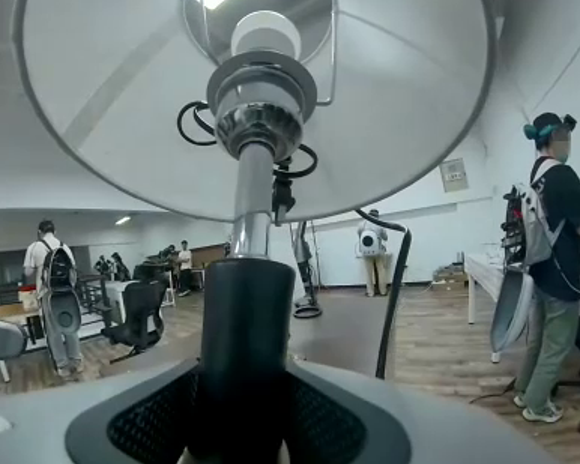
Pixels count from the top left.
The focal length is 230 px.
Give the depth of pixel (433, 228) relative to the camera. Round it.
Estimated at 3.84 m.
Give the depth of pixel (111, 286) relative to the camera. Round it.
Estimated at 2.98 m.
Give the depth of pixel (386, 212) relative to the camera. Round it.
Estimated at 4.17 m.
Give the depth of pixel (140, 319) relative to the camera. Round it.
Estimated at 1.61 m.
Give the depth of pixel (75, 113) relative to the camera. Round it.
Estimated at 0.10 m.
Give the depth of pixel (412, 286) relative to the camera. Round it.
Estimated at 4.07 m.
